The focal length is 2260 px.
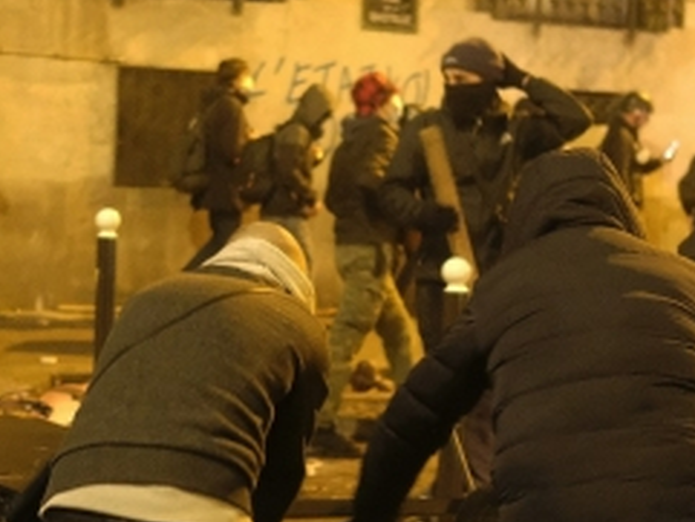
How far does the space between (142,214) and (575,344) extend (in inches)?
531

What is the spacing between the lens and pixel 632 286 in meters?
4.72

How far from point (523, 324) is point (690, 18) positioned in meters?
16.3

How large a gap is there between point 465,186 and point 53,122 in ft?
28.3

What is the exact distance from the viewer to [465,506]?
612 centimetres

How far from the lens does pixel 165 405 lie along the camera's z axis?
4.75m

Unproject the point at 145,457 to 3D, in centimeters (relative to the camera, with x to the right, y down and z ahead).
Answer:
(-42, 41, 470)

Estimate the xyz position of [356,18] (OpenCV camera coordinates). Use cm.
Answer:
(7, -201, 1890)

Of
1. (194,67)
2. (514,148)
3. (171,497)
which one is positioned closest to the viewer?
(171,497)

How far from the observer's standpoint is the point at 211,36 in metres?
18.3

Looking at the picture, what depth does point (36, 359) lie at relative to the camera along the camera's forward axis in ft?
47.3

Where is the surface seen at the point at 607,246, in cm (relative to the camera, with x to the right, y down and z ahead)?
(54, -3, 480)

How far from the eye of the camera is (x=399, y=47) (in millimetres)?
19151

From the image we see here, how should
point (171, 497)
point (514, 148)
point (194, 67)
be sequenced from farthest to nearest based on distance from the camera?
point (194, 67)
point (514, 148)
point (171, 497)

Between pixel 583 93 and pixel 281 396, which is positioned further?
pixel 583 93

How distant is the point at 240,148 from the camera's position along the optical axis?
1455 cm

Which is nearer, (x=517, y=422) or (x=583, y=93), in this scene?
(x=517, y=422)

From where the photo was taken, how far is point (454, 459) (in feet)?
25.0

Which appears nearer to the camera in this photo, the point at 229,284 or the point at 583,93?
the point at 229,284

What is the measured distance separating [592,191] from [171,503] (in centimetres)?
113

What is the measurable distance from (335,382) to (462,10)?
885 centimetres

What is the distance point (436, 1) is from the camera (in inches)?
761

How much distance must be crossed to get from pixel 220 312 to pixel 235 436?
0.28 metres
